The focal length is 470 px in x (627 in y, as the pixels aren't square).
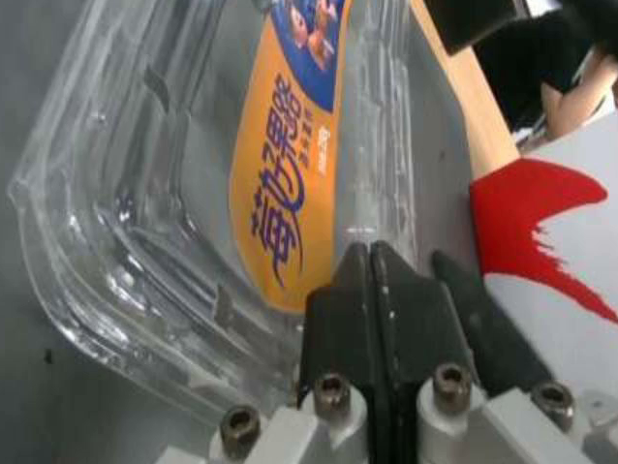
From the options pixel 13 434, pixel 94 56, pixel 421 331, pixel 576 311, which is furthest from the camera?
pixel 576 311

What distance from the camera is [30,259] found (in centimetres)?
9.9

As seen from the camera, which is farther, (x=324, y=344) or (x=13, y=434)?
(x=324, y=344)

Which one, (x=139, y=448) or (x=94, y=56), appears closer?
(x=139, y=448)

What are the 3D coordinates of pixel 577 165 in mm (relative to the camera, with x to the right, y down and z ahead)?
(192, -36, 327)

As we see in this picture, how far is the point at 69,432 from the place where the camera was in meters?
0.095

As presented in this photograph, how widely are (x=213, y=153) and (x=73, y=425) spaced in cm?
7.9

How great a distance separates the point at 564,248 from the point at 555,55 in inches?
55.91

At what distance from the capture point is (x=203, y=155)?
0.152 metres

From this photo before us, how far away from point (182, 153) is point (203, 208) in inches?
0.55

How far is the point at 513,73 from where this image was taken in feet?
5.177

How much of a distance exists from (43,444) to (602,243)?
0.316 metres

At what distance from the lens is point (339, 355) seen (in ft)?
0.342

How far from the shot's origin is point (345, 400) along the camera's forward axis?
0.302ft

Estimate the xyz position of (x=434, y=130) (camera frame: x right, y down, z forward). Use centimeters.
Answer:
(10.2, -6.1, 37.8)

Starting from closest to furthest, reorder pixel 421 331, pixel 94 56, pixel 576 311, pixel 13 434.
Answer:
pixel 13 434 < pixel 421 331 < pixel 94 56 < pixel 576 311

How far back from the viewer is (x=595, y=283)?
0.290 m

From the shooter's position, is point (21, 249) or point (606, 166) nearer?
point (21, 249)

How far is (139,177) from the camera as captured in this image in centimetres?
13.0

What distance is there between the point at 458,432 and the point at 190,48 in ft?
0.399

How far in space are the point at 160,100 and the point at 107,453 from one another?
7.7 cm

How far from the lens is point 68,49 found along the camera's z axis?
122 mm

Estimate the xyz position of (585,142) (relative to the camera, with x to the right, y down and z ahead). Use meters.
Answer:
(0.199, -0.048, 0.330)
